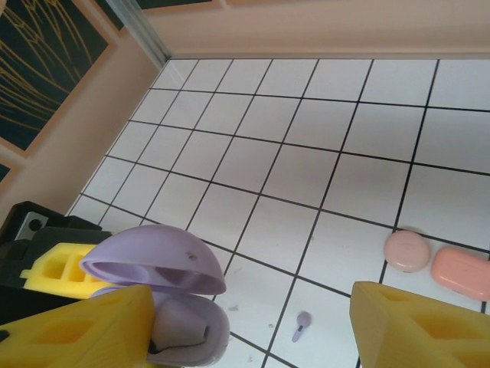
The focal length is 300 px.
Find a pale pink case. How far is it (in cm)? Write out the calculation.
Position in the image: (463, 272)
Edges: (456, 291), (471, 255)
Span in pixels = sqrt((471 - 456)^2 + (291 - 255)^2) = 39 px
True span: about 4.2 cm
Distance from the camera = focal length * true span / span in pixels = 300 * 4.2 / 39 = 32.3 cm
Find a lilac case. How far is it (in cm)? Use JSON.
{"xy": [164, 257], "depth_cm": 9.0}
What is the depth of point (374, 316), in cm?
7.6
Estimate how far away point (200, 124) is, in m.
0.62
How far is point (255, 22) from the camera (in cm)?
61.0
